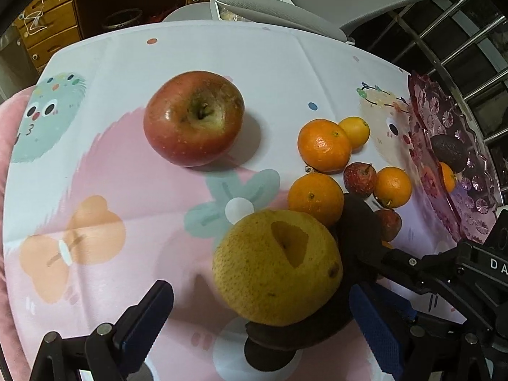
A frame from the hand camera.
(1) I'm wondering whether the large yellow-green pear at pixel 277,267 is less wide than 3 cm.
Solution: No
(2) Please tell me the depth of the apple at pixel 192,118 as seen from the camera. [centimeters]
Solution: 11.0 cm
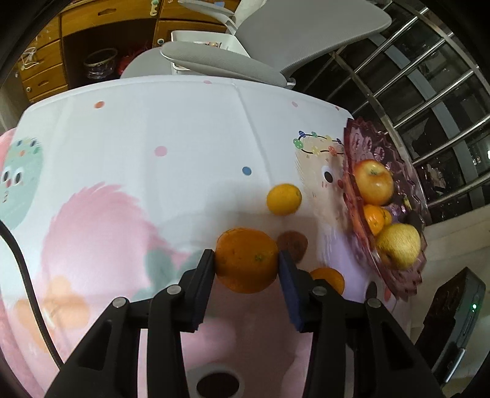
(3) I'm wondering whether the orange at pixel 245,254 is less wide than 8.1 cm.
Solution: Yes
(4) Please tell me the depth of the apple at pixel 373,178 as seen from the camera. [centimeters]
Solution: 18.8 cm
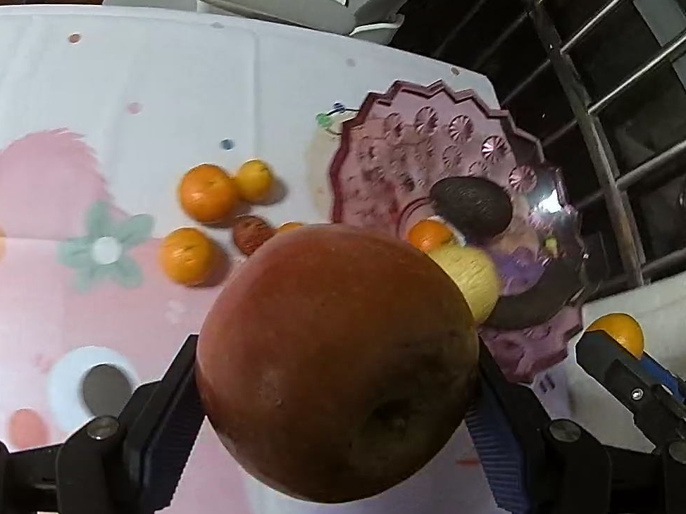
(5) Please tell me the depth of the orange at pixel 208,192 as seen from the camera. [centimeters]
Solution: 30.3 cm
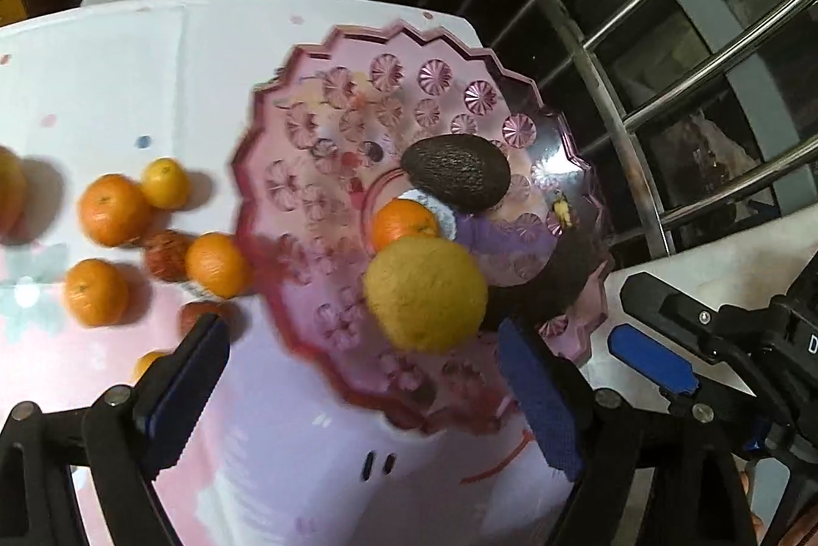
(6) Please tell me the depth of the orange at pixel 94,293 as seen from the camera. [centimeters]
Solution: 16.6 cm
